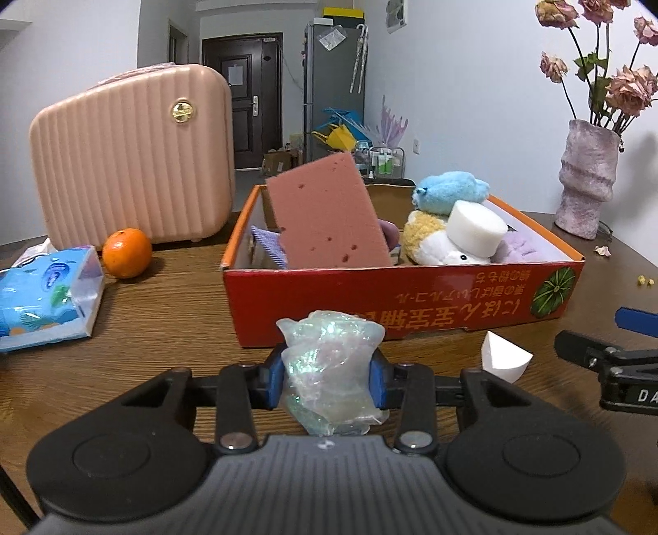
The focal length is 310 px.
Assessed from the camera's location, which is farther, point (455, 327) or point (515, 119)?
point (515, 119)

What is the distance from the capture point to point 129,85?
25.6 centimetres

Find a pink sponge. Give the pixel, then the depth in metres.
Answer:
(329, 214), 0.216 metres

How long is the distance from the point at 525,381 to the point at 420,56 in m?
1.91

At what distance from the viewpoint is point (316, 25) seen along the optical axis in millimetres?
2137

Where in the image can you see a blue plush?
(450, 191)

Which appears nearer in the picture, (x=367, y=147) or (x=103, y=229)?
(x=103, y=229)

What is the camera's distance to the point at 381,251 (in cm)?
20.4

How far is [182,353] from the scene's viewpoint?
22.1 cm

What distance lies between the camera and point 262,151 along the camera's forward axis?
4345 mm

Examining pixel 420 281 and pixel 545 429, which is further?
pixel 420 281

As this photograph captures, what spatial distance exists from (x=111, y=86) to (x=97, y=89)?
0.02 metres

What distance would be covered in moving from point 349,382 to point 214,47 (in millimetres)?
4937

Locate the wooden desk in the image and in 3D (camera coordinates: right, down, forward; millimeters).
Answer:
[165, 321], at (-150, 42, 254)

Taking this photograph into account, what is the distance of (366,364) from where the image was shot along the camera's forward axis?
0.394ft

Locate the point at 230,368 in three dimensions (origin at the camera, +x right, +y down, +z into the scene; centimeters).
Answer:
(-3.2, 3.1, 9.6)

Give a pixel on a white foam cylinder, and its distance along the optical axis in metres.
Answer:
[475, 232], 0.264 metres

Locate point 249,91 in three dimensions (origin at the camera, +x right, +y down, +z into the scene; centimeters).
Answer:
(-114.6, -269.9, 382.3)

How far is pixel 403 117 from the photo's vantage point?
1.83 m

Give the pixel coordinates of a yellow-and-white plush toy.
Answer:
(428, 243)

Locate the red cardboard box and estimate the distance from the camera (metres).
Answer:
(403, 302), 0.217 metres

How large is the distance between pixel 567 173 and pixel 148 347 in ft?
2.42

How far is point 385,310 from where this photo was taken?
0.22 meters
